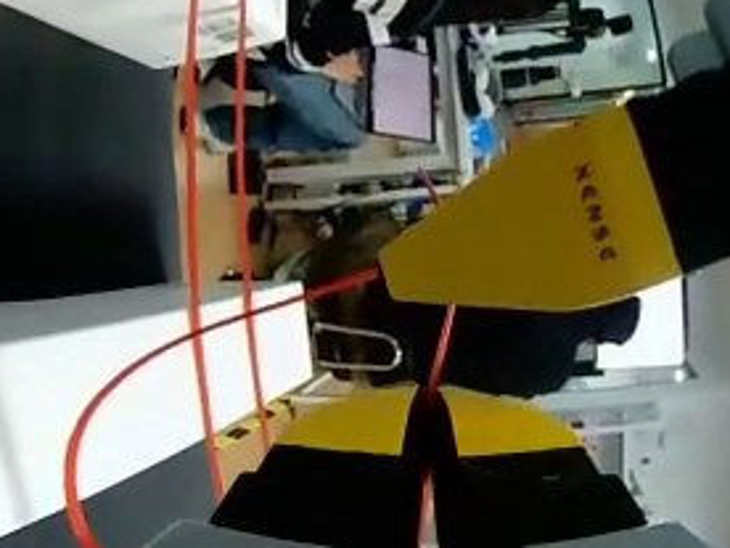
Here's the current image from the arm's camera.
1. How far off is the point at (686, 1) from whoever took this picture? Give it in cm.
426.0 cm
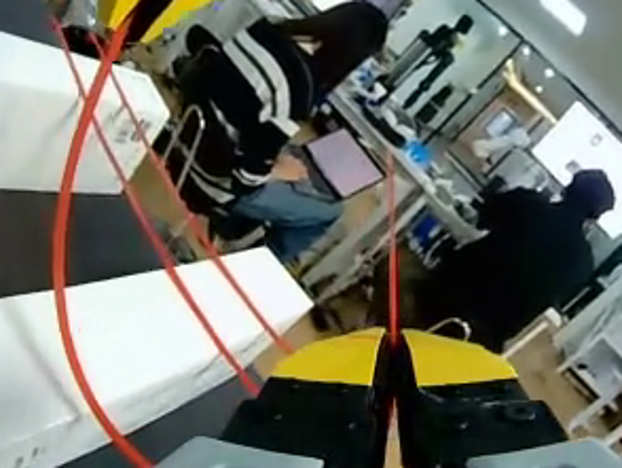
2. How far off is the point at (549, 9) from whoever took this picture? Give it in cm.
375.6 cm
